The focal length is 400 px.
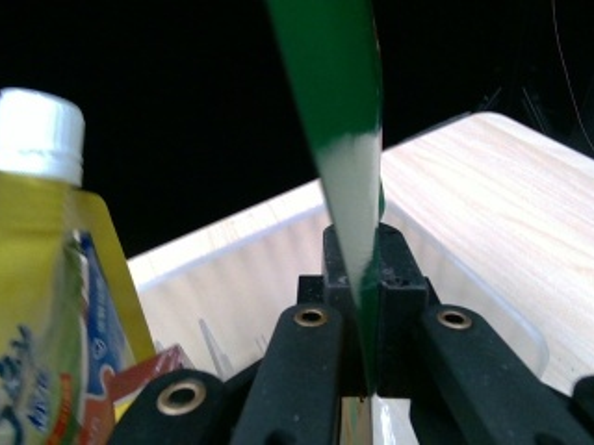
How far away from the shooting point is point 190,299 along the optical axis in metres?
0.218

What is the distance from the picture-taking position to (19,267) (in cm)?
10.6

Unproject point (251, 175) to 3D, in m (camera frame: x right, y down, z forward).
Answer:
(-0.105, -0.111, 0.953)

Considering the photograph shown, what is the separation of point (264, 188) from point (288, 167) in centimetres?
7.7

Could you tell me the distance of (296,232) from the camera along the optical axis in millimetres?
226

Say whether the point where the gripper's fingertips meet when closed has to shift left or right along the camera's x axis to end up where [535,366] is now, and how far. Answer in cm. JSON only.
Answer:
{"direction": "right", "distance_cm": 7.8}

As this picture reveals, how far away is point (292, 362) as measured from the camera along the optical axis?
0.060 metres

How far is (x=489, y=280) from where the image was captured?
277mm

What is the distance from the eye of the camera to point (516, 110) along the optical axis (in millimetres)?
1174

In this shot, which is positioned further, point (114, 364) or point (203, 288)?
point (203, 288)

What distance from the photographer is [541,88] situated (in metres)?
1.116

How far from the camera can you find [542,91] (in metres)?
1.117

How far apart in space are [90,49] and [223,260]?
61.5cm

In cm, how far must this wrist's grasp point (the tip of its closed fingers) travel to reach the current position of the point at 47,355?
8.9

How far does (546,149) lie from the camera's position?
1.212ft

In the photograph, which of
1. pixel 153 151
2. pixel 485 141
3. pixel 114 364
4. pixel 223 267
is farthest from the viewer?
pixel 153 151

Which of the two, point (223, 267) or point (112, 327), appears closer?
point (112, 327)

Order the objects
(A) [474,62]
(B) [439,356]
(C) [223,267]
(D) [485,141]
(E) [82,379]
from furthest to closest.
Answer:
(A) [474,62]
(D) [485,141]
(C) [223,267]
(E) [82,379]
(B) [439,356]

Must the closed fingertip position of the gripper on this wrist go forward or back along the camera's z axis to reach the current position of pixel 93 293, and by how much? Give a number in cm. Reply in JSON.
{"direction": "forward", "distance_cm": 3.2}

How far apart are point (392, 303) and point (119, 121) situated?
787 millimetres

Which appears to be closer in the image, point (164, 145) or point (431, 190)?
point (431, 190)

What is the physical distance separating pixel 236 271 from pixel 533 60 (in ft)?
3.962

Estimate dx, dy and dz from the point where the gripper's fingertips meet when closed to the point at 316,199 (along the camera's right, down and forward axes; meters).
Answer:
(0.004, -0.028, 0.264)

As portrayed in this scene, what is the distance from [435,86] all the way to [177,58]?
704 millimetres

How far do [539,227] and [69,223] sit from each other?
312mm

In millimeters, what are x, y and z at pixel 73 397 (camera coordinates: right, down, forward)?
(-67, 53, 125)

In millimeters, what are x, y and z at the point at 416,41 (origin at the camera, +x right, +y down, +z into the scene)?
(297, -448, 981)
